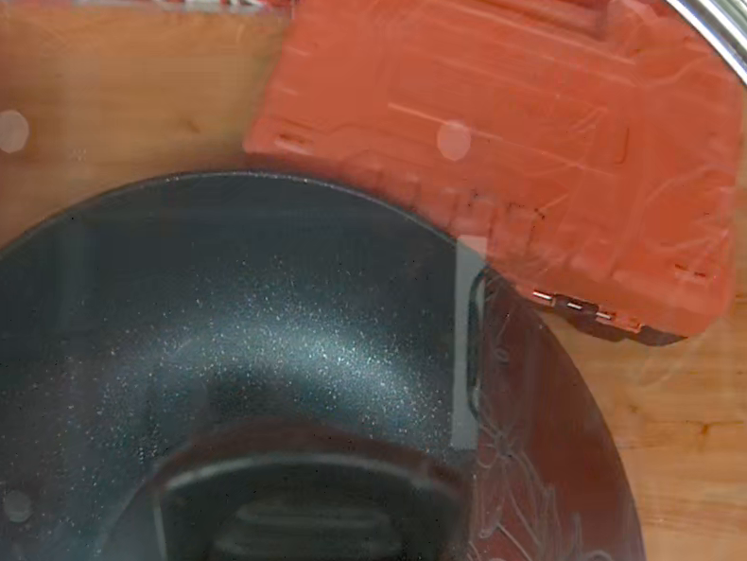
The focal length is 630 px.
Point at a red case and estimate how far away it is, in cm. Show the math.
Pixel: (495, 137)
Endpoints: (287, 31), (735, 206)
Size in pixels = sqrt((735 - 287)^2 + (206 - 31)^2) = 481 px
Real size: about 26.4 cm
Depth = focal length * real size / size in pixels = 630 * 26.4 / 481 = 34.6 cm
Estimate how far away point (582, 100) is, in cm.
36.2
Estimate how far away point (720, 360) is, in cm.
37.6
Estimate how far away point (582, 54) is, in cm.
37.3
